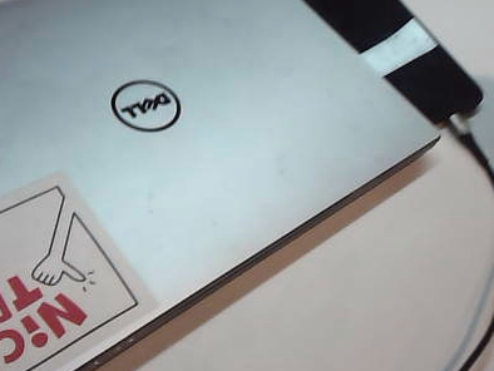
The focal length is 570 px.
Is the Dell logo at <146, 105> most distant from the right or left edge of the photo?
Answer:
right
Imagine arms parked at each side of the frame. Which arm, right or left, would need to stretch more to reach the silver Dell laptop at <82, 153>?
Answer:
right
